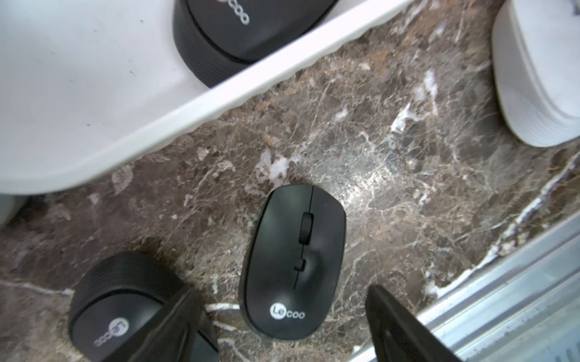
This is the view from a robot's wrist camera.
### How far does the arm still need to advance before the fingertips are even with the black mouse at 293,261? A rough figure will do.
2 cm

